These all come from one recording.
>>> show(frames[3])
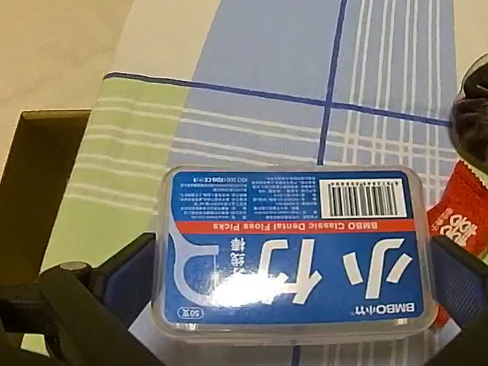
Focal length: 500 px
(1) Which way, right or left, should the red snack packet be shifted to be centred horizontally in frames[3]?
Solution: left
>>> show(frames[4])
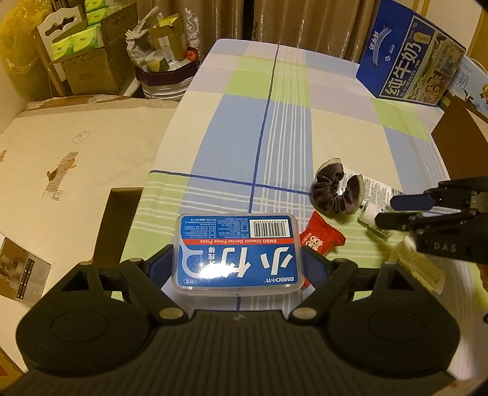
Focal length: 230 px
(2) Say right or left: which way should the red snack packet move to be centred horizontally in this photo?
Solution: left
